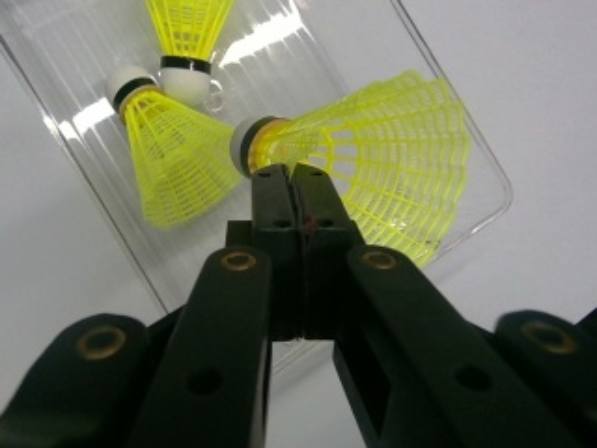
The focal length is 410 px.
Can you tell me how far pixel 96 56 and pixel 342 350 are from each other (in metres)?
0.218

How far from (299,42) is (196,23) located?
2.83 inches

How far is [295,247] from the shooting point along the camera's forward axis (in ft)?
0.288

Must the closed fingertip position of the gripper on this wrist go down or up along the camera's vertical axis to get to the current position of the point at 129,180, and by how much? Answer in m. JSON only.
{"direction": "up", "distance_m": 0.020}

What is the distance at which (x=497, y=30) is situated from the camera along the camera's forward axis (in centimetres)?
28.8

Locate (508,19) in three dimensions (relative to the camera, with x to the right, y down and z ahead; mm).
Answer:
(144, -141, 291)

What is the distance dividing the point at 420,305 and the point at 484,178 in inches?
9.25

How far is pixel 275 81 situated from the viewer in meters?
0.244

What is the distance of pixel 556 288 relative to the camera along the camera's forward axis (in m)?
0.284

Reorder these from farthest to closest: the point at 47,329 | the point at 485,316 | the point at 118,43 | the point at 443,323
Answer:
the point at 485,316
the point at 118,43
the point at 47,329
the point at 443,323

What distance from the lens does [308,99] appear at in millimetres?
249

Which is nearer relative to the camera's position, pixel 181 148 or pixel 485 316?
pixel 181 148

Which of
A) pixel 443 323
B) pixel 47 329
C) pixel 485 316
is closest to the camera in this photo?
pixel 443 323

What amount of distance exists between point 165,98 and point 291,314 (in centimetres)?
15.3

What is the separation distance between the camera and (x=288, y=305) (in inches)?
3.49

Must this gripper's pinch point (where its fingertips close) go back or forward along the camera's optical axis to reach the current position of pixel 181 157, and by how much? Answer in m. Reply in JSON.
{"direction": "forward", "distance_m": 0.105}

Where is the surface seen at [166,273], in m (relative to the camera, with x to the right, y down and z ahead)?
(-0.073, 0.027, 0.220)

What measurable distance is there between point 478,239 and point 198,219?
0.179 metres

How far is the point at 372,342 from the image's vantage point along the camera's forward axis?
7.0 centimetres

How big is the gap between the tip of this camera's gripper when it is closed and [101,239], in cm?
14.8

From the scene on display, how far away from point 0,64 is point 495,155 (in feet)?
0.996

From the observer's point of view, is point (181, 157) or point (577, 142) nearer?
point (181, 157)

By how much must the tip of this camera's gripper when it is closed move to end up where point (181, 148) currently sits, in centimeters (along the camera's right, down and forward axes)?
(-5.7, -3.5, 10.2)

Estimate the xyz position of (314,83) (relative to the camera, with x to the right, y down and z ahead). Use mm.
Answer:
(9, -87, 251)

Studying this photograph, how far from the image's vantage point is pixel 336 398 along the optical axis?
0.239 metres

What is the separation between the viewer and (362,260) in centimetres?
8.1
